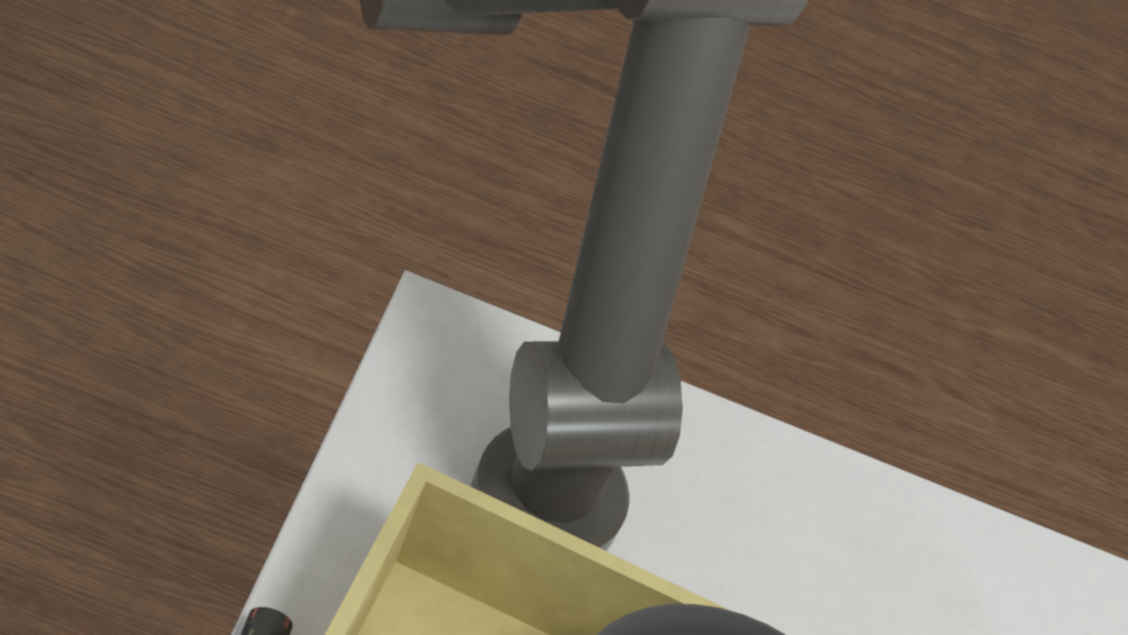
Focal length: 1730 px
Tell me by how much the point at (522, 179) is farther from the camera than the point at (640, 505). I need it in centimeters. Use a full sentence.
The camera's distance to the point at (522, 179) is greater than its distance to the point at (640, 505) by 141 centimetres.
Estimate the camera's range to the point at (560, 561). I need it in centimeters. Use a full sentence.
From the lens, the point at (560, 561) is about 124 centimetres away.
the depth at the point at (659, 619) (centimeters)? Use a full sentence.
Looking through the camera, the point at (659, 619) is about 116 centimetres away.
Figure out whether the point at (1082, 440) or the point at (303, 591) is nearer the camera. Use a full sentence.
Of the point at (303, 591) and the point at (1082, 440), nearest the camera position is the point at (303, 591).
